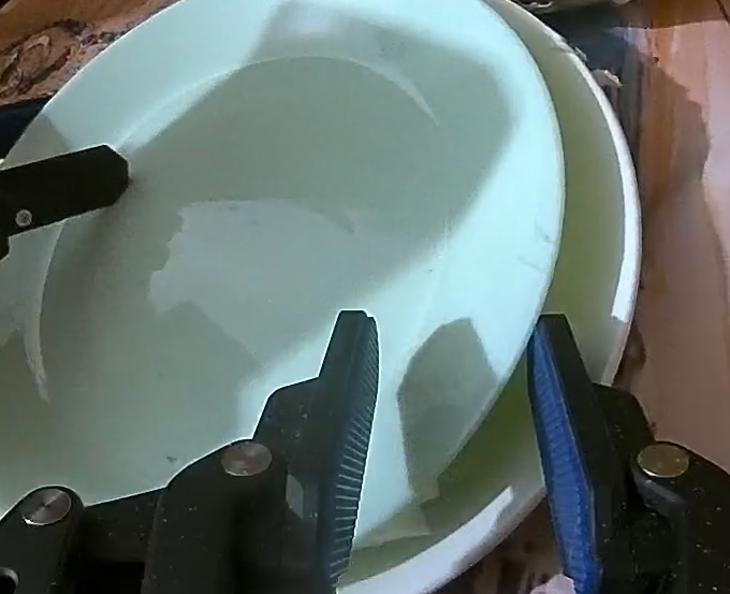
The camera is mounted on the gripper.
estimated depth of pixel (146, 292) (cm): 17.3
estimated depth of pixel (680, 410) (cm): 13.0
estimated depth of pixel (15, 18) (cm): 35.9
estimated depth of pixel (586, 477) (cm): 7.8
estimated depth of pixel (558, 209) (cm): 11.5
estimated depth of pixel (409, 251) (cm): 14.6
